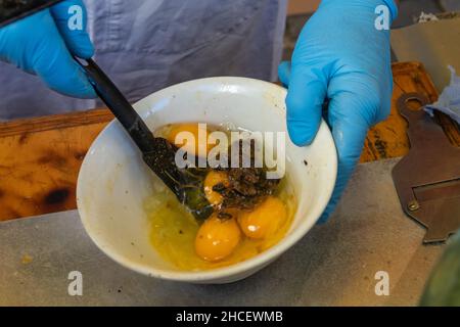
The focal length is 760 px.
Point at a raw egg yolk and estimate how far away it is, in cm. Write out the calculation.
Pixel: (217, 238)
Edges: (199, 255), (235, 221)
Apparent span = sqrt((235 - 199)^2 + (255 - 221)^2) = 50 px
Physical span: about 4.1 cm
Distance = focal length * physical span / apparent span = 760 * 4.1 / 50 = 62.3 cm
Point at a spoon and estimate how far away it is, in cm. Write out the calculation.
Pixel: (149, 144)
Edges: (78, 58), (207, 216)
Apparent span = sqrt((207 - 78)^2 + (216 - 58)^2) = 204 px
Physical span: about 17.3 cm
Distance = focal length * physical span / apparent span = 760 * 17.3 / 204 = 64.5 cm
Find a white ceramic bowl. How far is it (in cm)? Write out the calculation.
Pixel: (132, 180)
Edges: (79, 211), (328, 131)
Apparent span = sqrt((328 - 79)^2 + (211 - 131)^2) = 262 px
Physical span: about 22.0 cm
Distance = focal length * physical span / apparent span = 760 * 22.0 / 262 = 63.8 cm
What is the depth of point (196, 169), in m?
0.668
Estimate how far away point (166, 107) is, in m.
0.672
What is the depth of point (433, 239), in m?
0.668
